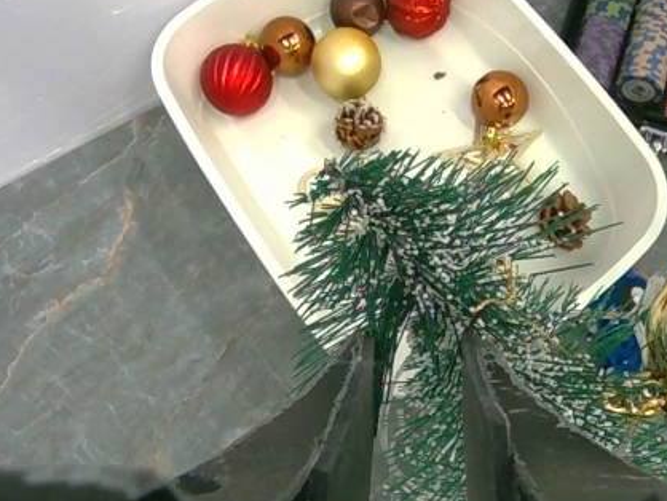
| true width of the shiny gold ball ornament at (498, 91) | 5 cm |
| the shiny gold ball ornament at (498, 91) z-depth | 56 cm |
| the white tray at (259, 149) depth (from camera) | 57 cm |
